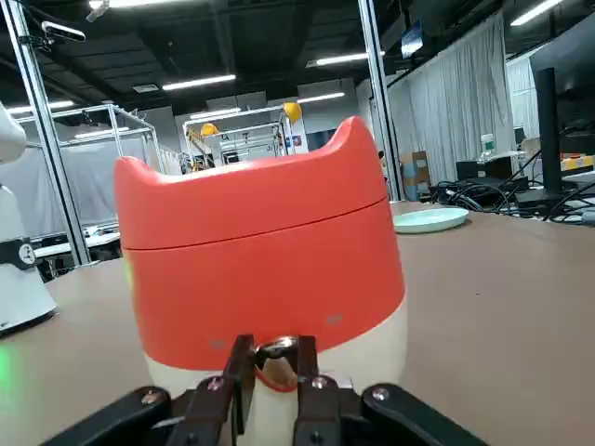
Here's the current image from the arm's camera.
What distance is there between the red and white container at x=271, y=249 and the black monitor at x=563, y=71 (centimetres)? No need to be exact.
108cm
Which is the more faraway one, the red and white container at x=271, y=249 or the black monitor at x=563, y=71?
the black monitor
